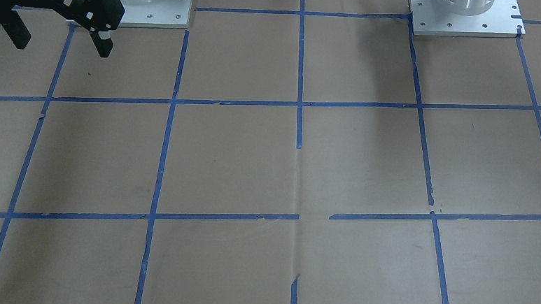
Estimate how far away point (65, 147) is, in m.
0.899
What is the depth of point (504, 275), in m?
0.818
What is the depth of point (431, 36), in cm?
107.9
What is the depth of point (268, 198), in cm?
86.5
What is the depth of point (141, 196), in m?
0.857
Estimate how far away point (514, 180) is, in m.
0.906
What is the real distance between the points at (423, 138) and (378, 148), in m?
0.090
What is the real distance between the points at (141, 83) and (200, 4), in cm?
23.6
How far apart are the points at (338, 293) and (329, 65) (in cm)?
47.0
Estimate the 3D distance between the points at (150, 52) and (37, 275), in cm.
47.5
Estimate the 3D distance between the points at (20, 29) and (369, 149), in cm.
58.3
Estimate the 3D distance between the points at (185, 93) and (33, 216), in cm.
34.2
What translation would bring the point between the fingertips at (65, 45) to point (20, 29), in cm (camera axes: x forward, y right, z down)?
-1.0, -4.2, -1.5
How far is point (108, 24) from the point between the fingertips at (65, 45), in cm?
8.7
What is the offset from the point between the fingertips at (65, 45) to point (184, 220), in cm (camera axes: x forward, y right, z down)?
30.3, 3.5, 24.0
